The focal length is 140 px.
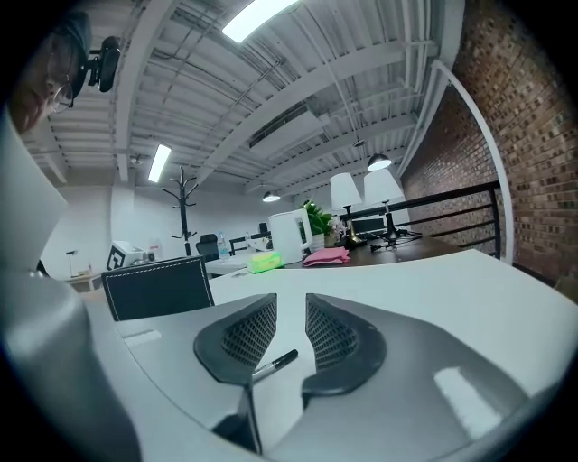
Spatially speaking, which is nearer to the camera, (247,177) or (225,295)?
(225,295)

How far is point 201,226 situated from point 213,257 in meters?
1.56

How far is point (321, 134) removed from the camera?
9.642 ft

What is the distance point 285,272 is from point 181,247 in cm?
382.1

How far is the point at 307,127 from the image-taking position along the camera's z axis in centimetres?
217.8

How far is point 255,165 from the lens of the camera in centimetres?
376.4

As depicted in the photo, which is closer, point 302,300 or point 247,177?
point 302,300

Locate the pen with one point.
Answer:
[275, 364]

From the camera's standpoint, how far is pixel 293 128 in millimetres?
2182

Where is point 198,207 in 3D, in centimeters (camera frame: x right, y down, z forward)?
(-263.8, -59.4, 344.6)

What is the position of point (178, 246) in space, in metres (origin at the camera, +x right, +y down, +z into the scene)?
(-2.905, 0.469, 2.936)

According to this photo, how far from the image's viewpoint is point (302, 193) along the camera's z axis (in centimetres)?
535.7

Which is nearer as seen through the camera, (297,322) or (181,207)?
(297,322)

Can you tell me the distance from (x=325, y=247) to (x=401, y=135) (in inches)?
188.30

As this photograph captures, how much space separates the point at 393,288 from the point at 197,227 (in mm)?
4210

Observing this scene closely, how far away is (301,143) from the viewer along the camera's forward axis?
10.543 ft

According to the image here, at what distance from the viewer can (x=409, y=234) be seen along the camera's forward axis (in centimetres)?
59.2

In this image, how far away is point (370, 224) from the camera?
1056 mm
